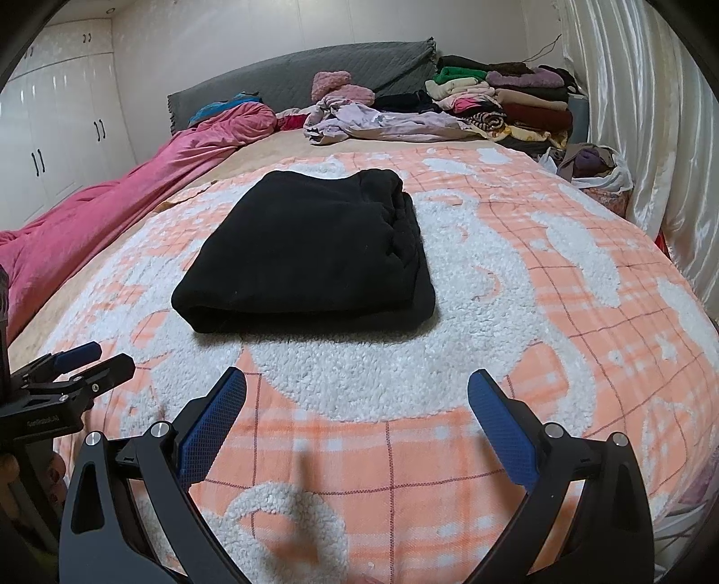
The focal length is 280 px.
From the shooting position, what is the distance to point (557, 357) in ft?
0.488

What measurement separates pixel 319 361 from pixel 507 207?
31.4 cm

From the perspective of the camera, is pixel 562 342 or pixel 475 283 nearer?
pixel 562 342

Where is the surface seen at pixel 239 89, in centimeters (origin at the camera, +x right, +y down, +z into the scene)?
(-90.2, -155.8, 151.5)

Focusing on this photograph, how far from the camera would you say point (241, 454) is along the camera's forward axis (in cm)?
13.3

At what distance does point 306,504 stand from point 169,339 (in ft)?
0.611

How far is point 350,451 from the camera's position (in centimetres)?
13.3

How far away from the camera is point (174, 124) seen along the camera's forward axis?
5.238ft

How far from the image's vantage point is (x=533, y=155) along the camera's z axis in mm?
1218

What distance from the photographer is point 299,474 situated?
0.124 metres

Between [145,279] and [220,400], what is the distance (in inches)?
12.89

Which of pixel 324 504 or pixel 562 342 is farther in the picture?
pixel 562 342

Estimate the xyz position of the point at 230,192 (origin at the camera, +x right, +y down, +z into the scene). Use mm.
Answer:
(-278, -224, 525)

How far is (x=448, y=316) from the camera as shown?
18.8 cm

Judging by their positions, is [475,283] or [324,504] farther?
[475,283]

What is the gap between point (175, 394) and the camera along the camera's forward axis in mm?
161

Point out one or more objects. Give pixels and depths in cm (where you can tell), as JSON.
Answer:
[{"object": "loose lilac garment", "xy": [373, 123]}, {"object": "pink duvet", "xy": [135, 193], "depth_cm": 58.7}]

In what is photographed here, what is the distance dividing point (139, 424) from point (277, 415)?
0.396 feet
